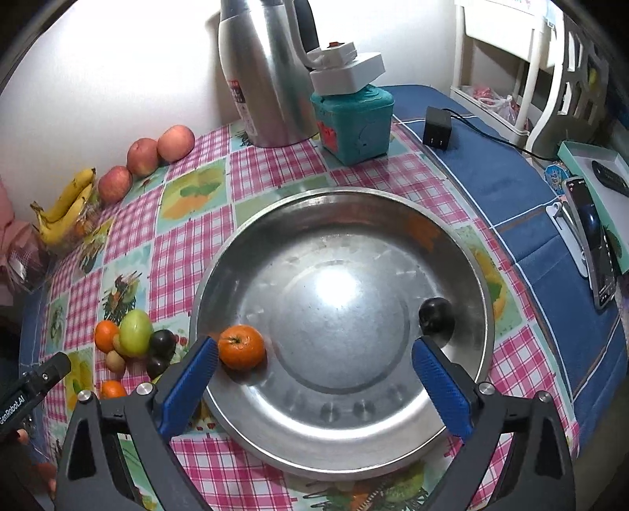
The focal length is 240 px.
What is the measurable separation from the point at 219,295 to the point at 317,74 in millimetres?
235

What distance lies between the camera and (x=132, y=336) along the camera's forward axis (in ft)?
0.577

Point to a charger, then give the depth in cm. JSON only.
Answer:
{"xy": [436, 128], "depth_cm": 24.7}

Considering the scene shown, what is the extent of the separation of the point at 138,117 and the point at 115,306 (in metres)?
0.363

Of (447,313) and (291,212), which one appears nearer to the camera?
(447,313)

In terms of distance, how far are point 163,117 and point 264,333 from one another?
1.484 ft

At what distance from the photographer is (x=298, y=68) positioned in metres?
0.226

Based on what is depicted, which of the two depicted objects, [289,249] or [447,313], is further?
[289,249]

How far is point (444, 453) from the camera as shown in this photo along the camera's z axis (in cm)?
11.8

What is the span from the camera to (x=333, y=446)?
13.7 cm

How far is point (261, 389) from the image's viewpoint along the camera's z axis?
172 millimetres

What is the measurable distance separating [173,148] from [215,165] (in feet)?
0.368

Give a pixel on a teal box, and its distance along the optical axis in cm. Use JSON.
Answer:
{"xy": [354, 122], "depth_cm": 21.7}

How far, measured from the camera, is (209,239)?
0.833 feet

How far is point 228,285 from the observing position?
7.98 inches

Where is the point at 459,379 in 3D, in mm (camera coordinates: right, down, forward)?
(53, 40, 70)

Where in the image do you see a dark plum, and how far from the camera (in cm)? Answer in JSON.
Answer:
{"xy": [435, 315], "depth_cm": 15.9}

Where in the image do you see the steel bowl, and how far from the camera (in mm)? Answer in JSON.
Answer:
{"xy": [338, 452], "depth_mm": 130}

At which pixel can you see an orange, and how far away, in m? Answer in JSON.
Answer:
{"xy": [241, 347], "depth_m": 0.164}

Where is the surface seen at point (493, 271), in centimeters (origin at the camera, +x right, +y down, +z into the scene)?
(17.3, 0.1, 18.4)

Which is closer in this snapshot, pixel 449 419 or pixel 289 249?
pixel 449 419

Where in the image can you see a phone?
(594, 244)

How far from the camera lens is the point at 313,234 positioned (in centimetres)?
22.8
